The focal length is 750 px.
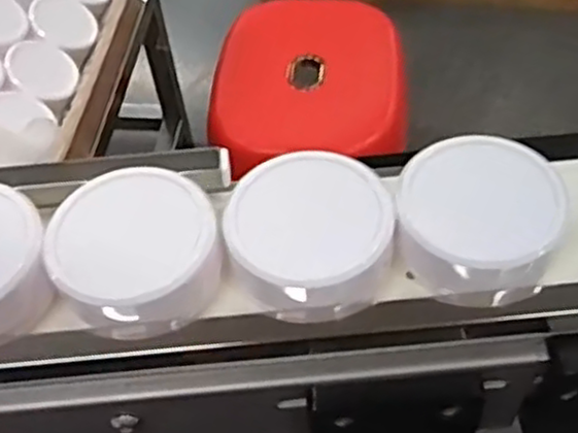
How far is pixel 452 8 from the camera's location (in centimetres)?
138.2

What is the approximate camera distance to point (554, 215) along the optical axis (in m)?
0.324

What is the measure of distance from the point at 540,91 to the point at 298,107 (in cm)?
45.7

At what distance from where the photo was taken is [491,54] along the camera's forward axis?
4.277ft

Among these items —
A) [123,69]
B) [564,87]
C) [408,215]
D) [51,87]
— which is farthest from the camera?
[564,87]

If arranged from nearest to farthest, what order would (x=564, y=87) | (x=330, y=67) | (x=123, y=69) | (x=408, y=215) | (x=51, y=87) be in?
1. (x=408, y=215)
2. (x=51, y=87)
3. (x=123, y=69)
4. (x=330, y=67)
5. (x=564, y=87)

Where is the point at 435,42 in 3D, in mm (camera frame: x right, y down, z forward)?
(267, -317, 1366)

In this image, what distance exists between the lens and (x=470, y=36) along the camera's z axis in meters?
1.341

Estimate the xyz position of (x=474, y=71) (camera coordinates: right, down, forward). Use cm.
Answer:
(32.3, -25.2, 130.3)

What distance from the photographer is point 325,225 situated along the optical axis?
0.334m

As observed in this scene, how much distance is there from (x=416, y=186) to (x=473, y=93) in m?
1.001

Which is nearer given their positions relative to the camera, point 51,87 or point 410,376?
point 410,376

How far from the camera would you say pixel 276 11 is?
1043 mm

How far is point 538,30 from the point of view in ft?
4.163

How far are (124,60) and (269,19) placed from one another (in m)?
0.227

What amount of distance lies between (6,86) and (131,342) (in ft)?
1.773

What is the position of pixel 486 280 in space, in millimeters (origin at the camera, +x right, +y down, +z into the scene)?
(93, 30, 351)

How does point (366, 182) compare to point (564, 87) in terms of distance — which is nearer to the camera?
point (366, 182)

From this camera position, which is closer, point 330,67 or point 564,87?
point 330,67

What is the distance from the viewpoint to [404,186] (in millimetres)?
343

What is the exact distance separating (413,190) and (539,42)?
102.4cm

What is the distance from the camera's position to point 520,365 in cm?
33.5
